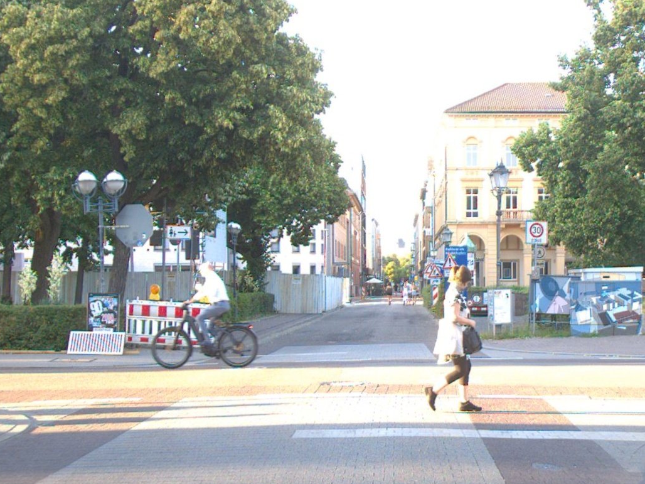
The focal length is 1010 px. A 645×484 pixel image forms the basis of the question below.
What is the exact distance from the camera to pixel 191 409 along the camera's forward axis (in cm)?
1263

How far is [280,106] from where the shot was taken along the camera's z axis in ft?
85.6

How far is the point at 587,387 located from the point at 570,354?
636 centimetres

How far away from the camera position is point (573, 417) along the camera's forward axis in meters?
11.3

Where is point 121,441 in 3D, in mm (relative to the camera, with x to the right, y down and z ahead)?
(-2018, 1916, 10384)

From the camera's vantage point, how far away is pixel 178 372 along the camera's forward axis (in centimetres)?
1741

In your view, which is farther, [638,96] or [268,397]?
[638,96]

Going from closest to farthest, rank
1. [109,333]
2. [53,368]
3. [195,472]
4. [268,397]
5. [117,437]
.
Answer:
[195,472]
[117,437]
[268,397]
[53,368]
[109,333]

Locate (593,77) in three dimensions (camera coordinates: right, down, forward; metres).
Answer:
(10.55, -6.14, 39.04)

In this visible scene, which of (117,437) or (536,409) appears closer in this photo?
(117,437)

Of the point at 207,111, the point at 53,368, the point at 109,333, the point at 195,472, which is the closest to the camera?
the point at 195,472

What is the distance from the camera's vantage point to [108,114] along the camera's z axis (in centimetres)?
2550

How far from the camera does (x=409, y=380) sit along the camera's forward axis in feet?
49.1

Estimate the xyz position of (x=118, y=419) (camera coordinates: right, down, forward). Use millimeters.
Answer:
(-2370, 1981, 12057)

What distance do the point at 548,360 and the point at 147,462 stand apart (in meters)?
11.3

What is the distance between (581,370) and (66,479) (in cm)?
1002

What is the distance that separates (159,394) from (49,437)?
3.63 m

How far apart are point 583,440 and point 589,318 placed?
17.1m

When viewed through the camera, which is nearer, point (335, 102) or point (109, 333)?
point (109, 333)

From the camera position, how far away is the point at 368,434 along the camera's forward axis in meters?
10.2

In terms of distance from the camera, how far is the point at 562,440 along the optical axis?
9751 mm

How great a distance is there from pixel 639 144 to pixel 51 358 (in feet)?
76.8

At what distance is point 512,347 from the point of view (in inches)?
921
